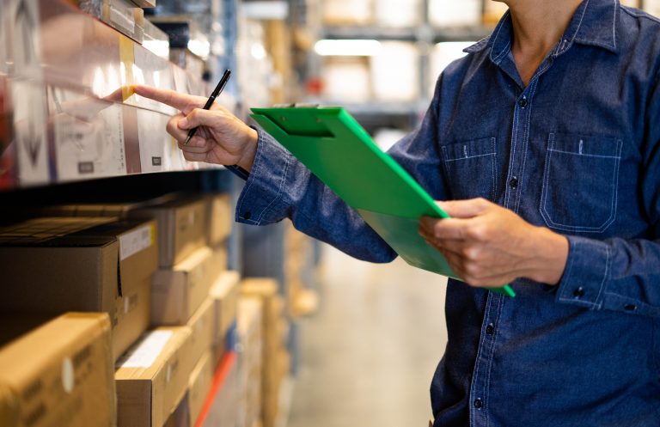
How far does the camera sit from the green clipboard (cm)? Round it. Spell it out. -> Ninety-six centimetres
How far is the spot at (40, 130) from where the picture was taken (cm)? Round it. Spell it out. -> Seventy-eight centimetres
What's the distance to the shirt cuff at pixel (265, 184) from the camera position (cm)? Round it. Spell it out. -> One hundred nineteen centimetres
